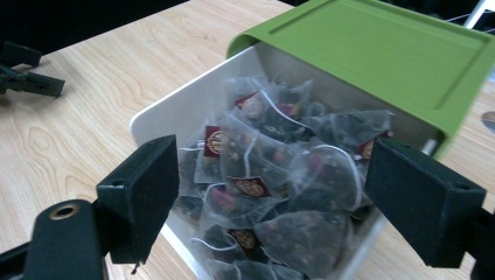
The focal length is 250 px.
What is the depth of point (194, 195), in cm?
17.2
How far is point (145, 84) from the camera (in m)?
0.349
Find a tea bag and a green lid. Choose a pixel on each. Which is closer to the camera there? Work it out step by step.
Tea bag: at (301, 237), depth ~ 13.8 cm
Green lid: at (411, 57), depth ~ 16.7 cm
Comparison: 13.8 < 16.7
Closer to the camera: tea bag
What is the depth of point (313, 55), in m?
0.161
